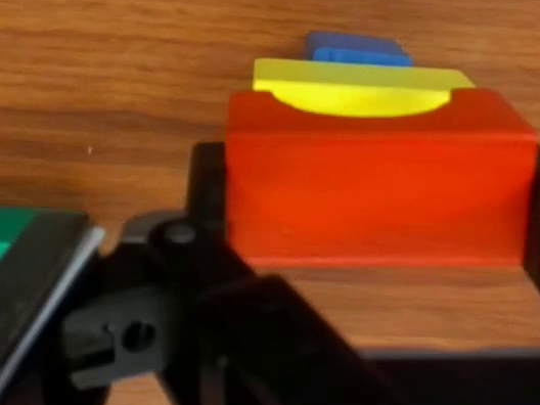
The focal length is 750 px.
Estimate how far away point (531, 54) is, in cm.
26.0
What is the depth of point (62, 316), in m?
0.102
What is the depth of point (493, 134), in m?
0.154
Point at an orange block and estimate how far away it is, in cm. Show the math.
Pixel: (379, 197)
Endpoints: (381, 117), (381, 266)
Apparent size = 266 − 117 = 149 px
Physical size ≈ 3.2 cm
Distance = focal length × physical size ÷ apparent size = 750 × 3.2 ÷ 149 = 16.1 cm
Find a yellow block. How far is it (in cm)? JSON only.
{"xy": [362, 86], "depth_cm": 17.9}
